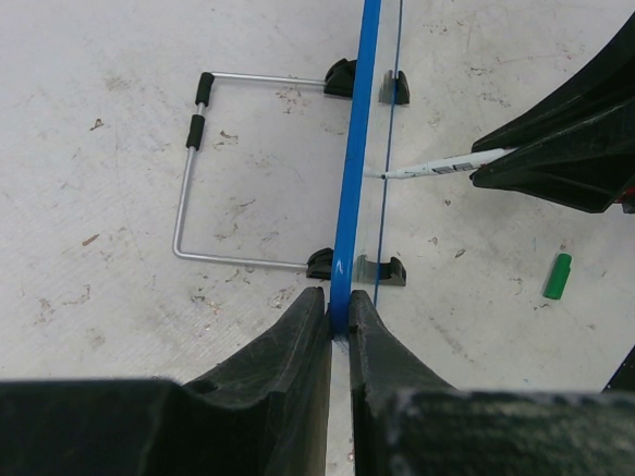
**Question:** Given the point at 559,194 and the point at 247,116, return the one closer to the camera.
**Answer:** point at 559,194

**Question:** Give me the depth of the point at 295,96. Use meters. Roughly is fine.
**Answer:** 0.40

**Question:** I need to know which is nearer the camera, the point at 165,19 or the point at 549,131.
**Answer:** point at 549,131

**Question:** Could you work out the distance between the point at 614,356 and the point at 165,19 (meters)? Roughly is fine.
**Answer:** 0.47

**Question:** Distance from the point at 295,96 to the point at 487,207 (meters)? Roughly is fine.
**Answer:** 0.19

**Question:** From the camera, how far is the point at 614,356 (meters)? Roughly is fine.
**Answer:** 0.36

**Question:** Does the point at 487,207 fall at a range of less than 0.8 meters from the camera?
**Answer:** yes

**Question:** What is the direct line distance between the point at 549,131 and the point at 247,116 (meters)? Roughly is fine.
**Answer:** 0.23

